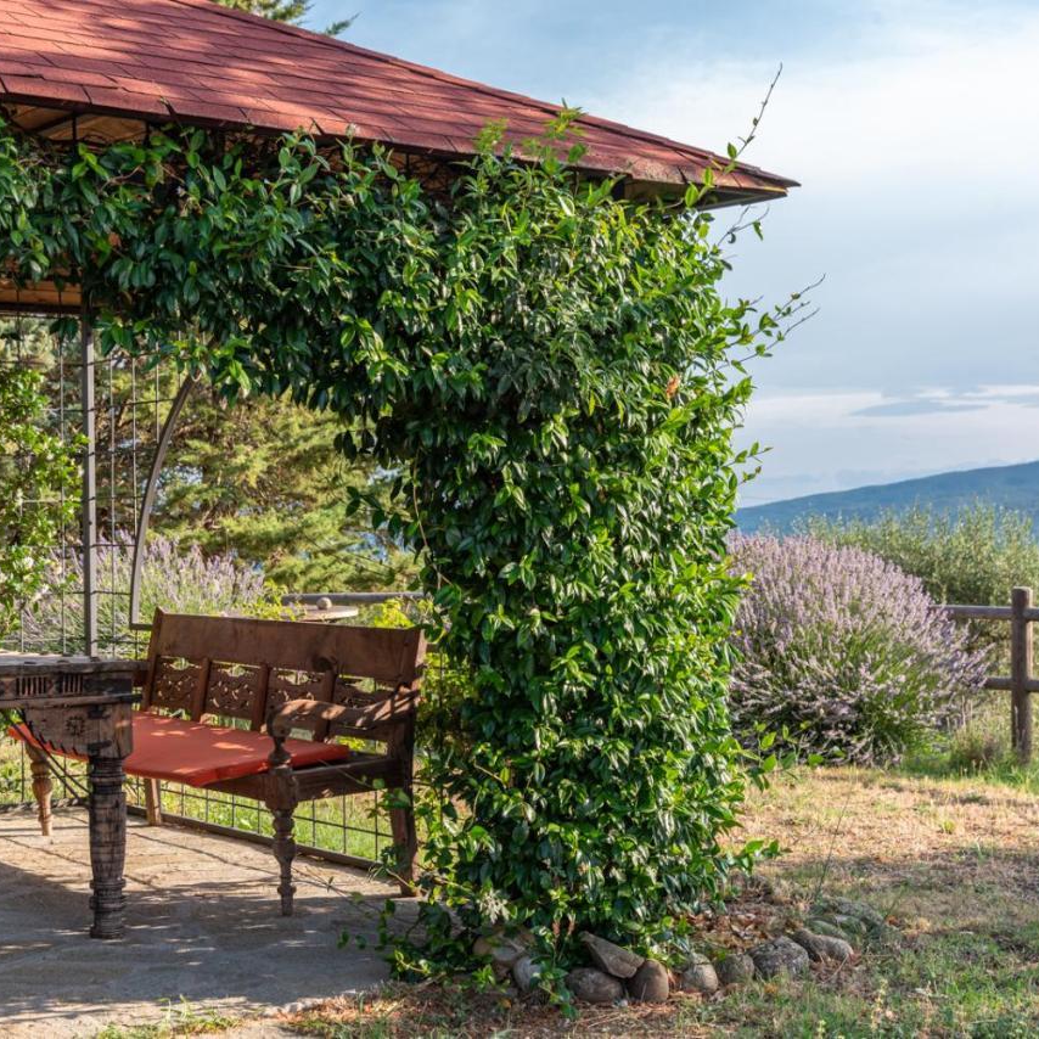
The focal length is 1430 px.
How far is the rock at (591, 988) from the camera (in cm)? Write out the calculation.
Opposite edges: (565, 977), (624, 995)
True span ≈ 22.5 cm
Span in pixels = √((624 − 565)² + (995 − 977)²) = 62 px
Depth = focal length × true span ÷ span in pixels = 1430 × 22.5 ÷ 62 = 519.0 cm
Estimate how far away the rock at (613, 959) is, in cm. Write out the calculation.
Opposite edges: (581, 936), (643, 965)
True span ≈ 25.4 cm
Span in pixels = √((643 − 581)² + (965 − 936)²) = 68 px
Depth = focal length × true span ÷ span in pixels = 1430 × 25.4 ÷ 68 = 534.1 cm
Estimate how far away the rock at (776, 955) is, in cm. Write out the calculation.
Opposite edges: (751, 957), (809, 957)
True span ≈ 22.7 cm
Span in pixels = 809 − 751 = 58 px
Depth = focal length × true span ÷ span in pixels = 1430 × 22.7 ÷ 58 = 559.7 cm
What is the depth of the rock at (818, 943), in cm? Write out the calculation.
Opposite edges: (791, 936), (855, 955)
True span ≈ 26.4 cm
Span in pixels = √((855 − 791)² + (955 − 936)²) = 67 px
Depth = focal length × true span ÷ span in pixels = 1430 × 26.4 ÷ 67 = 563.5 cm
